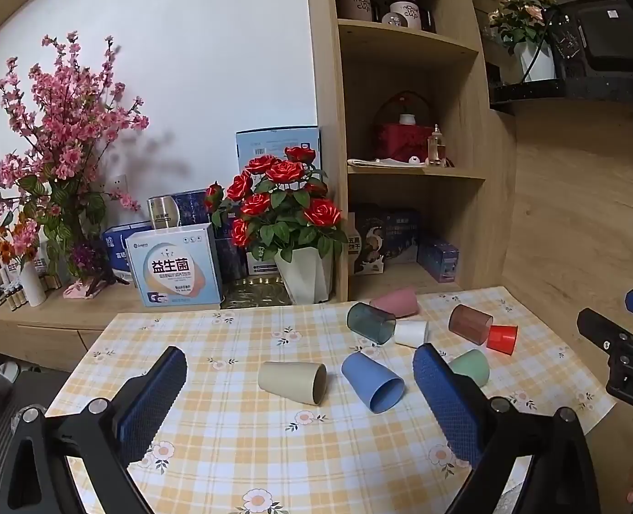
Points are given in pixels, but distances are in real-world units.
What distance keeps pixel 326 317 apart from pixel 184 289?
0.434m

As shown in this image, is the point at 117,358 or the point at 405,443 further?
the point at 117,358

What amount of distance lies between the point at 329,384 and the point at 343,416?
78mm

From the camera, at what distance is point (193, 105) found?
836mm

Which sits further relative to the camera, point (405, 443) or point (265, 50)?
point (265, 50)

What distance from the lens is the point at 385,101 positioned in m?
0.861

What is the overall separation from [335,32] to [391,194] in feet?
2.068

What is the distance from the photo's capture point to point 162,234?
71.1 centimetres

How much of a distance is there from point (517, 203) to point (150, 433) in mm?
928

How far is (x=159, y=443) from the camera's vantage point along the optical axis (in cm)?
32.1

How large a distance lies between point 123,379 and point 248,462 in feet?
1.094

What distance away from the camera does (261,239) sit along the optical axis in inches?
25.47

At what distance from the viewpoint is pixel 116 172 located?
0.881 m

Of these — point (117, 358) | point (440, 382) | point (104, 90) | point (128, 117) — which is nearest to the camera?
point (440, 382)

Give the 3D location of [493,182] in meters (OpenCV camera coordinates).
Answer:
(0.507, -0.214, 0.665)

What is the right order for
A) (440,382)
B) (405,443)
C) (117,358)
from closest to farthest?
(440,382) → (405,443) → (117,358)

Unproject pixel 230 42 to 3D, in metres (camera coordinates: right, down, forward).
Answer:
(-0.292, -0.780, 0.760)

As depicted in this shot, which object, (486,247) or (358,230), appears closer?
(486,247)

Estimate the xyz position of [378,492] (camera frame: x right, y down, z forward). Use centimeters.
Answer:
(8.8, 30.8, 26.6)

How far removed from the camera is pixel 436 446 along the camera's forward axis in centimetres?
32.4

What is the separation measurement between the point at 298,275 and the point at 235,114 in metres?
0.616

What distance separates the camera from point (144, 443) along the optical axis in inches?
2.48

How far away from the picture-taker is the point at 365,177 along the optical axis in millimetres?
978
